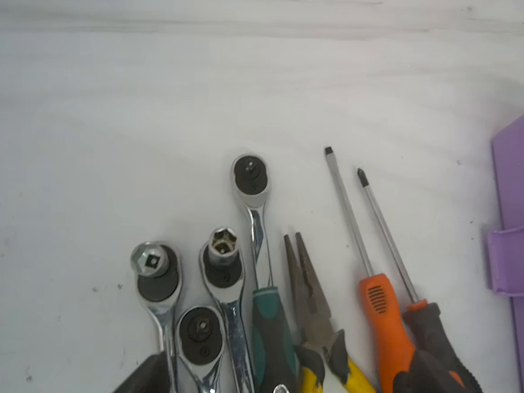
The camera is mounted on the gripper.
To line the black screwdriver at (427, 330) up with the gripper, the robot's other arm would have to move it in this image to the left.
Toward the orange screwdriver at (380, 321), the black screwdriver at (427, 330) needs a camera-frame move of 3 cm to the left, 1 cm up and 0 cm back.
